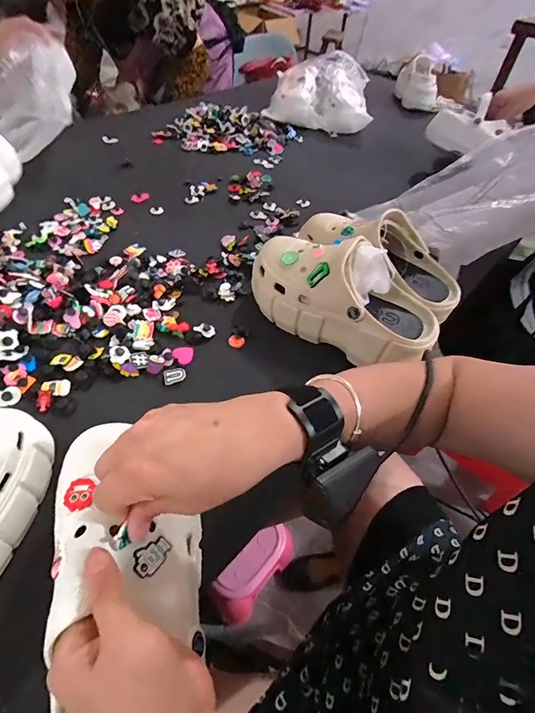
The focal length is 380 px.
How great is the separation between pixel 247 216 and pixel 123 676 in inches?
27.48

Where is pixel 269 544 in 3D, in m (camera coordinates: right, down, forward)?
(0.005, 0.444, 0.902)

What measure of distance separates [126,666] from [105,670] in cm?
1.2

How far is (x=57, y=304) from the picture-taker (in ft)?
1.720

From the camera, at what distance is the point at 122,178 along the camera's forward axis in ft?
2.595

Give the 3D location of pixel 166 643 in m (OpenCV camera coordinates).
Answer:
(-0.060, 0.171, 0.227)

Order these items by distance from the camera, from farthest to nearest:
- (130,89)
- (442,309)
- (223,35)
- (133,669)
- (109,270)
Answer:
(223,35) → (130,89) → (109,270) → (442,309) → (133,669)

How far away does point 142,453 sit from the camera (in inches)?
9.19

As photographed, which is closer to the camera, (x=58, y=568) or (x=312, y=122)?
(x=58, y=568)

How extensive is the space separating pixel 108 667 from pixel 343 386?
0.229 meters

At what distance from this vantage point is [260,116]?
0.969 metres

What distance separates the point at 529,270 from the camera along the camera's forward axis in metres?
0.808

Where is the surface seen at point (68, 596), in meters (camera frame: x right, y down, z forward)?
(-0.124, 0.150, 0.238)

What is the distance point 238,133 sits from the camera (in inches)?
36.86

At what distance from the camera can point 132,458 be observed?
0.233m

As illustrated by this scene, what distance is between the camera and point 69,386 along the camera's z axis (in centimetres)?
45.5

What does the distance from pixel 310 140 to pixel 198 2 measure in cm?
63.2

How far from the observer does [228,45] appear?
1.285m

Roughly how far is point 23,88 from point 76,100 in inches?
24.82

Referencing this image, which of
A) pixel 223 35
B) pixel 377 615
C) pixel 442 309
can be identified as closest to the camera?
pixel 377 615

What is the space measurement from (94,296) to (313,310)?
301 mm

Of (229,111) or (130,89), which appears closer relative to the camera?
(229,111)

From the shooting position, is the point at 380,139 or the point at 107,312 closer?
the point at 107,312
